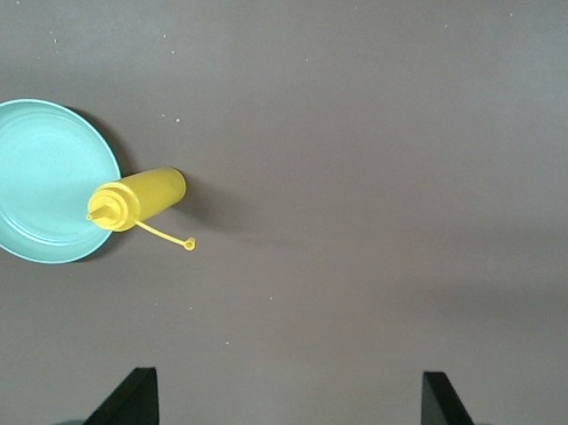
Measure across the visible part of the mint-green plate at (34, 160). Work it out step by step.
Real span ≈ 19.5 cm
Edges: (23, 257), (49, 103)
Span in pixels = sqrt((49 - 23)^2 + (257 - 103)^2) = 156 px
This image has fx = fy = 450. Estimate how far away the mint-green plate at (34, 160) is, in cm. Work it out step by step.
Distance = focal length * real span / span in pixels = 450 * 19.5 / 156 = 56.2 cm
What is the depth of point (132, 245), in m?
0.575
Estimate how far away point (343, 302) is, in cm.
58.0
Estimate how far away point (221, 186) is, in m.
0.552
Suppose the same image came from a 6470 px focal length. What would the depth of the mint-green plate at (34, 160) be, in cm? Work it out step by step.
Distance = focal length * real span / span in pixels = 6470 * 19.5 / 156 = 808.8 cm
